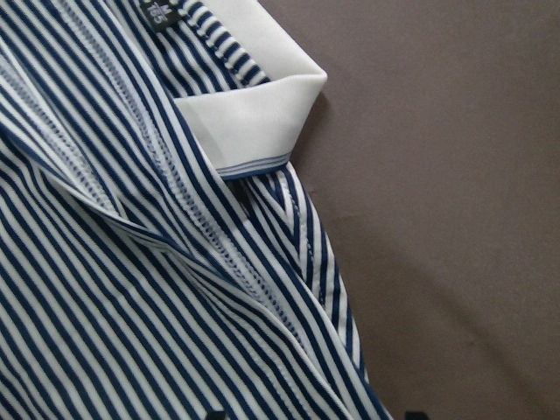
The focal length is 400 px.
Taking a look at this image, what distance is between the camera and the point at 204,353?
0.17 metres

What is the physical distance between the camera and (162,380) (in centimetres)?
17.1

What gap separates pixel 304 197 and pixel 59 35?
0.14m

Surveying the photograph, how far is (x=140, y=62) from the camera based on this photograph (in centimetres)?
18.2

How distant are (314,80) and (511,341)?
136mm

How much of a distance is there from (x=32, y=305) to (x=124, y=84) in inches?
4.21

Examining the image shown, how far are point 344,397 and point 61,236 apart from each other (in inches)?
5.51

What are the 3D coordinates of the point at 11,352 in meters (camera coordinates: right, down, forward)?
(-0.118, 0.063, 0.177)

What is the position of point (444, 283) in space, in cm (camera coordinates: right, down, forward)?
(6.9, 3.2, 17.1)

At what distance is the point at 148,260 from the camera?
17.8 cm

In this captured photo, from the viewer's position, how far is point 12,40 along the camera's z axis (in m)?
0.19

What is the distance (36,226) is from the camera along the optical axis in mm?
183

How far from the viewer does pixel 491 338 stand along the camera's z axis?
16.7 centimetres

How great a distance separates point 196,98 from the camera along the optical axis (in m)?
0.18

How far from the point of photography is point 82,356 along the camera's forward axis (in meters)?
0.17

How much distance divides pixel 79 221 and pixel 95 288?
3.0 cm

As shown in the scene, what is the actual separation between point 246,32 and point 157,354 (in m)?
0.15

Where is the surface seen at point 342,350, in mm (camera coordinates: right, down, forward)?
(25, 57, 162)
